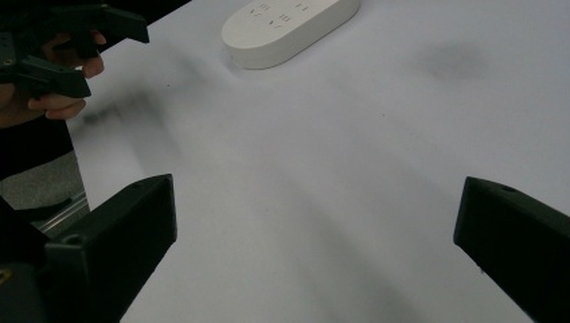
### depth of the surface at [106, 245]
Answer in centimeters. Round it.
About 6 cm.

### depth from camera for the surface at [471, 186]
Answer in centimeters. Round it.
Maybe 8 cm.

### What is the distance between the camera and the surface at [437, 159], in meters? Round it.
Roughly 0.21 m.

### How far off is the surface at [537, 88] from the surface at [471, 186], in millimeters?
Just about 211 mm.

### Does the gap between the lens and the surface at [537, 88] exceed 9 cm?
Yes

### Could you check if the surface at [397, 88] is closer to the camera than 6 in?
No

